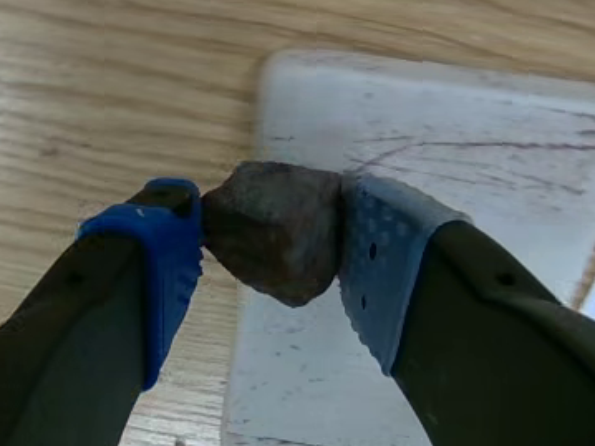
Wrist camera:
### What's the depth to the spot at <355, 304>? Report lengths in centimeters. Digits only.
13.7

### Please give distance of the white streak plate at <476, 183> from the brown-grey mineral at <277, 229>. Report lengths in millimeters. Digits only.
36

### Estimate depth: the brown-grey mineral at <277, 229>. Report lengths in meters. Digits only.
0.125

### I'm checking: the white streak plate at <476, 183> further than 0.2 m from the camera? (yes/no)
no

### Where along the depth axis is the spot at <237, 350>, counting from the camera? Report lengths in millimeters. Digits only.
135

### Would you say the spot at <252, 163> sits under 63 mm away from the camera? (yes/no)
no

